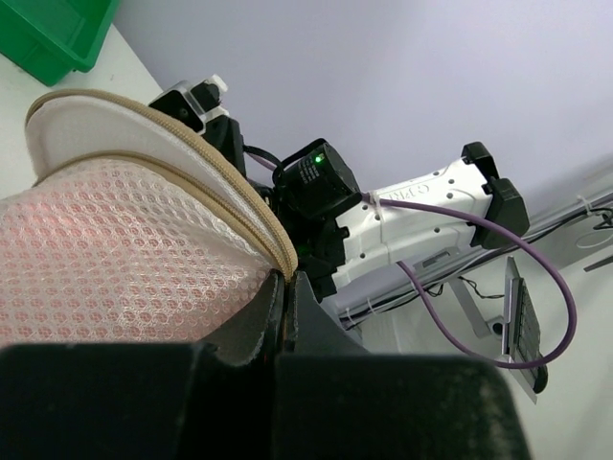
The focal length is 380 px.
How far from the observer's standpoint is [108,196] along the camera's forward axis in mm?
143

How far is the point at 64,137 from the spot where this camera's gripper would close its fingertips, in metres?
0.108

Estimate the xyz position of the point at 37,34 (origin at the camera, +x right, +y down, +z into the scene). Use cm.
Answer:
(-27.7, -20.6, 38.4)

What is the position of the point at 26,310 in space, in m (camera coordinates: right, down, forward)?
(-0.095, 0.026, 0.126)

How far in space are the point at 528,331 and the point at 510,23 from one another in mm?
544

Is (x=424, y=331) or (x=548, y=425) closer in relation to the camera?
(x=424, y=331)

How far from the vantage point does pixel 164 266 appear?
13.8 cm

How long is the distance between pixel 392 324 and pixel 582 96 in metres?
0.558

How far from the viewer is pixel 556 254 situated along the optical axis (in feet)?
2.589

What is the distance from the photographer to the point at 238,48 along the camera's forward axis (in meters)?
0.684

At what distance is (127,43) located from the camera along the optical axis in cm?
65.7

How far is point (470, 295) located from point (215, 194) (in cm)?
80.2

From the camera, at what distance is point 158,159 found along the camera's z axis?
0.142m

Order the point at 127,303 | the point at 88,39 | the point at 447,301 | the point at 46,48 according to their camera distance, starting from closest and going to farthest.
the point at 127,303 < the point at 46,48 < the point at 88,39 < the point at 447,301

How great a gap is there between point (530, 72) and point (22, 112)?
29.63 inches

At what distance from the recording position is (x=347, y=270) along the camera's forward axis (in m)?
0.460

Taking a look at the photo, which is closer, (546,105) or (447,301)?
(546,105)

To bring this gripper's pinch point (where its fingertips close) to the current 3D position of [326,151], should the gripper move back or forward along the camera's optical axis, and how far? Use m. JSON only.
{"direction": "forward", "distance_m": 0.188}

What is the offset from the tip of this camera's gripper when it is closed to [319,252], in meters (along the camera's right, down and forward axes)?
(0.021, 0.003, 0.246)

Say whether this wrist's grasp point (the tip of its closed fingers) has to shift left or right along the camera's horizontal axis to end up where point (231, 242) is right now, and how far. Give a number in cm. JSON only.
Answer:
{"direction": "left", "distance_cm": 2.2}

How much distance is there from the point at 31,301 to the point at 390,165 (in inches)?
26.94

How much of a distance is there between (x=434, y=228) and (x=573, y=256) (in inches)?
22.05

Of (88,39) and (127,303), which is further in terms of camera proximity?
(88,39)

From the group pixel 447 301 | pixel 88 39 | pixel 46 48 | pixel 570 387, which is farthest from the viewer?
pixel 570 387

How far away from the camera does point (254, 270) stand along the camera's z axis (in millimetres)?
141

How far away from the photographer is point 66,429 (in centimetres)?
2.9

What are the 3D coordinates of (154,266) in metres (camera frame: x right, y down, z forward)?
(-0.056, 0.013, 0.138)
